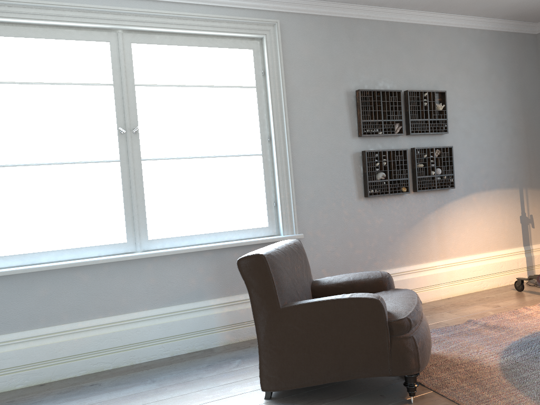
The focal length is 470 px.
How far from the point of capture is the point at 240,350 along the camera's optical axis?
3402mm

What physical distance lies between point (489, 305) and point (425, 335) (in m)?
1.98

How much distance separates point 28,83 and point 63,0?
63cm

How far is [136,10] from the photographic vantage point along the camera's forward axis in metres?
3.43

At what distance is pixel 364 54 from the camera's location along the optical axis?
4.25 meters

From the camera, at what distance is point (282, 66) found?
3.87 metres

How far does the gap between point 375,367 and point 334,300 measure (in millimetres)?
379

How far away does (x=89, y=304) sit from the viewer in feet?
10.7

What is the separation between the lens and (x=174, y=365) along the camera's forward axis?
322cm

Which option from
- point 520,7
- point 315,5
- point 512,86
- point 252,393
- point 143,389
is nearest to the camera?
point 252,393

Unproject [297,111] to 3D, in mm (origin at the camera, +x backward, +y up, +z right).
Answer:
(-3955, 744, 230)

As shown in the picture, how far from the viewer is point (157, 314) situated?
3.41 m

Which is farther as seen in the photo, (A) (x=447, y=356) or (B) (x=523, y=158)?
(B) (x=523, y=158)

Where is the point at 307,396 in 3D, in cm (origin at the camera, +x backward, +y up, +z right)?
(-251, -106, 20)

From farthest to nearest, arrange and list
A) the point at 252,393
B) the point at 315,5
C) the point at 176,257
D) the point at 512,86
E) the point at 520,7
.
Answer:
the point at 512,86
the point at 520,7
the point at 315,5
the point at 176,257
the point at 252,393

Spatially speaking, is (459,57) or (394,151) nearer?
(394,151)

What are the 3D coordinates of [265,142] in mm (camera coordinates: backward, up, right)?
(-3871, 470, -37)

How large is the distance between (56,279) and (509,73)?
15.7ft

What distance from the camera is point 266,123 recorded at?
388 cm

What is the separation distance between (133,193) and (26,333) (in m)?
1.16

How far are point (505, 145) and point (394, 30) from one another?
173 centimetres

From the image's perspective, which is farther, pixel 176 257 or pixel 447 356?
pixel 176 257

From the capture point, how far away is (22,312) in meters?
3.09
